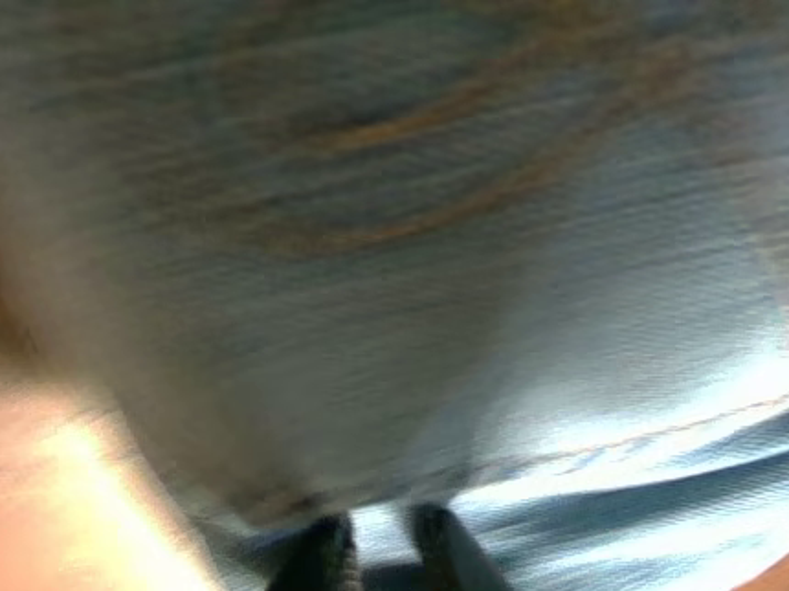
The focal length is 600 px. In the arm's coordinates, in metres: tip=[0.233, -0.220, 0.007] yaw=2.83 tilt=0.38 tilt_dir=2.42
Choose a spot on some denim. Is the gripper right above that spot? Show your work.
Denim: at (551, 305)
Where the gripper would land: (350, 469)
Error right in the image ≈ 0.035 m
Error up in the image ≈ 0.029 m
Image right, in the arm's axes = (cos(yaw), sin(yaw)) = (cos(2.83), sin(2.83)) = (-0.952, 0.307)
Image up, in the arm's axes = (-sin(yaw), cos(yaw)) = (-0.307, -0.952)
Move = error right × image right + error up × image up = 0.035 × (-0.952, 0.307) + 0.029 × (-0.307, -0.952) = (-0.042, -0.017) m
Goal = tip + move = (0.233, -0.220) + (-0.042, -0.017) = (0.191, -0.237) m
Distance to move = √((-0.042)² + (-0.017)²) = 0.045 m
Lined up (within 0.02 m)? 0.045 ≥ 0.02, so no
